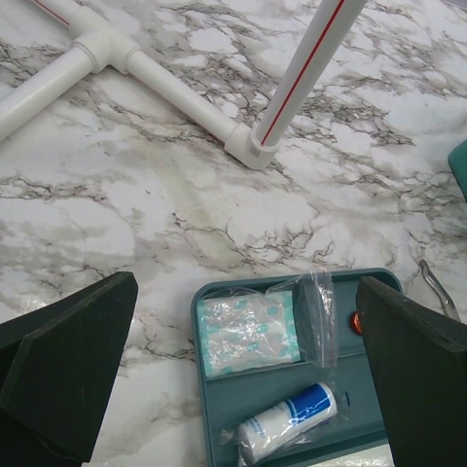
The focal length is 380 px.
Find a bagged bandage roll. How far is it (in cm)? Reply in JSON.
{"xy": [269, 430], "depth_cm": 29.9}
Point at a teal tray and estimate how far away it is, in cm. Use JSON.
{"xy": [237, 396], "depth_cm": 32.5}
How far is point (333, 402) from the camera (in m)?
0.325
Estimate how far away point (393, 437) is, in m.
0.107
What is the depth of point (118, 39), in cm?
37.7
